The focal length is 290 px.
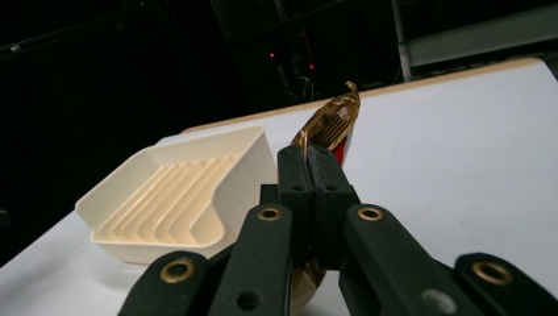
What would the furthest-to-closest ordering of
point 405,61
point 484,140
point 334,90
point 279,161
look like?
point 334,90, point 405,61, point 484,140, point 279,161

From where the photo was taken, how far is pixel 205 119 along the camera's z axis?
171.5 cm

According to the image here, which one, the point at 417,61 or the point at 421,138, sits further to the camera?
the point at 417,61

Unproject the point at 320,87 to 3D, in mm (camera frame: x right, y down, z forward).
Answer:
(311, -520, 2122)

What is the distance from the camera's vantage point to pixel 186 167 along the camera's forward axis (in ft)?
1.265

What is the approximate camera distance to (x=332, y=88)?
2108 mm

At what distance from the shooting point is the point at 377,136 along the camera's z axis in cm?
37.7

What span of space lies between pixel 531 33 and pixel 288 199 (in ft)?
6.028

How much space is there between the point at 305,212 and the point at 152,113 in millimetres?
1540

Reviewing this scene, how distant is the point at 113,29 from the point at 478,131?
1529mm

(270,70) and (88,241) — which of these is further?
(270,70)

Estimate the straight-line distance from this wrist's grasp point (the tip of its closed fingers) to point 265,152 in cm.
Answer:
19.7

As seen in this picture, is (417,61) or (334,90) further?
(334,90)

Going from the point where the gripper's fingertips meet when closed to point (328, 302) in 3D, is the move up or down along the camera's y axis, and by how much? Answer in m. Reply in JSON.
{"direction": "down", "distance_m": 0.104}

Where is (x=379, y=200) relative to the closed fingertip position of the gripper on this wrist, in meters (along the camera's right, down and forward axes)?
(0.090, 0.036, 0.168)

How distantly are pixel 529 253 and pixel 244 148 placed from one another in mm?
270

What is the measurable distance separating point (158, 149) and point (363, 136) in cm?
29.0

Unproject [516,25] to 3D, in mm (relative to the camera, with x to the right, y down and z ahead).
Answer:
(1133, -629, 1353)

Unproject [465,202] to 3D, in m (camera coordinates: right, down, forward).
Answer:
(0.158, 0.038, 0.241)

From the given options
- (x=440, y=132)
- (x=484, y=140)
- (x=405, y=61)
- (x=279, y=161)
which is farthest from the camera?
(x=405, y=61)

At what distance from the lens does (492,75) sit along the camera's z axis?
1.278 ft

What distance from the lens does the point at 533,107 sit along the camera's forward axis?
0.304 meters

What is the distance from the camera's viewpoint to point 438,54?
1526 millimetres

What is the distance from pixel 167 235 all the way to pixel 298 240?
0.239 m

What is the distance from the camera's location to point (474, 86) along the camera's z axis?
38.4cm

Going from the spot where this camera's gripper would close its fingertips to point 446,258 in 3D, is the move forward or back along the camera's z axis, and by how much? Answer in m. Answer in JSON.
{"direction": "forward", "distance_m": 0.096}

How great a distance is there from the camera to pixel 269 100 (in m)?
1.726
